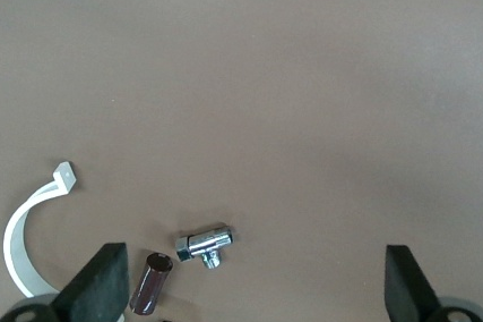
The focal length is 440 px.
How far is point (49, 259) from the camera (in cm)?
48.2
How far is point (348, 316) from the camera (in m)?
0.512
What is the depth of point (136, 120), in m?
0.443
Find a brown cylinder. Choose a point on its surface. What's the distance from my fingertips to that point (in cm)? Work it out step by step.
Where the fingertips would meet: pixel (256, 269), depth ~ 16.4 cm
Brown cylinder: pixel (158, 265), depth ~ 46.8 cm
Forward = object depth - fingertip depth = 46.8 - 16.4 = 30.4 cm
Right of the fingertips ~ -12.4 cm
Down from the fingertips ~ 11.1 cm
Straight-line distance = sqrt(forward**2 + right**2 + down**2) = sqrt(30.4**2 + (-12.4)**2 + 11.1**2) = 34.7 cm
